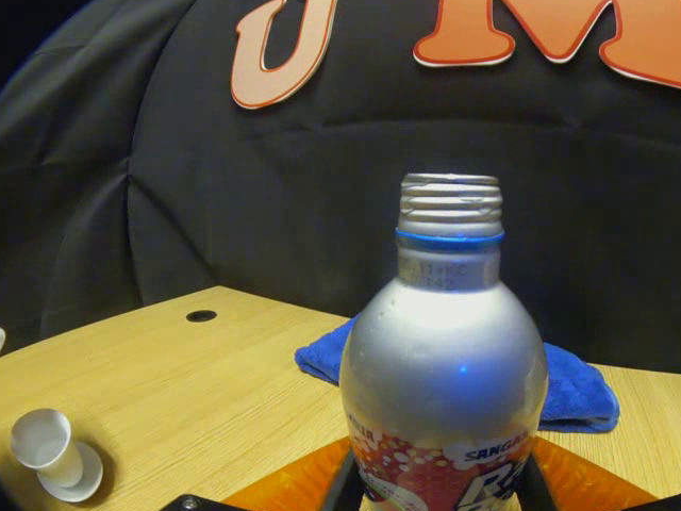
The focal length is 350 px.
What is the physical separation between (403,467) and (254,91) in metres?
0.622

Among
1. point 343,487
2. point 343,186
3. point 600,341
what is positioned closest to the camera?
point 343,487

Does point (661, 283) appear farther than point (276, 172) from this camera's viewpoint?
No

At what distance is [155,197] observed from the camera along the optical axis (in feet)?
2.428

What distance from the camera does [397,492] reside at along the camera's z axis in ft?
0.255

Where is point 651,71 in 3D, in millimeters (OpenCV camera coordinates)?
(273, -228, 182)

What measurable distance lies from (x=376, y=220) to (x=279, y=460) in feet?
1.060

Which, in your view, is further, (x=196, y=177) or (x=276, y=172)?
(x=196, y=177)

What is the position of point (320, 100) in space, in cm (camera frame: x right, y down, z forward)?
(-4.2, -24.6, 44.1)

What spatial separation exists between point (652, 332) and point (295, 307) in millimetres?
532

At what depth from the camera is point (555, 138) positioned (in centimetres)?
27.8

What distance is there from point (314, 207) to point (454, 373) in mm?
438

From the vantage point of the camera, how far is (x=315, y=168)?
47.1 centimetres

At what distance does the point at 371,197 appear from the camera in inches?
16.72

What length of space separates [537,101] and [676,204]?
0.618 ft

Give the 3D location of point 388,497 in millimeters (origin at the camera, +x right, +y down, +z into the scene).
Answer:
(9, 86, 83)

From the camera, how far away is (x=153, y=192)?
736mm

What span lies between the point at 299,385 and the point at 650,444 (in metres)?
0.356

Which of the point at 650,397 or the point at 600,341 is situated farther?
the point at 600,341

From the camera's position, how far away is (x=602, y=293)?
29.2 cm

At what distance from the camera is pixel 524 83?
27.8 cm

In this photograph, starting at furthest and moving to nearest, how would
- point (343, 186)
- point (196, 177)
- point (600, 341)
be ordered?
point (196, 177), point (343, 186), point (600, 341)

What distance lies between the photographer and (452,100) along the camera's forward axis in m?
0.332
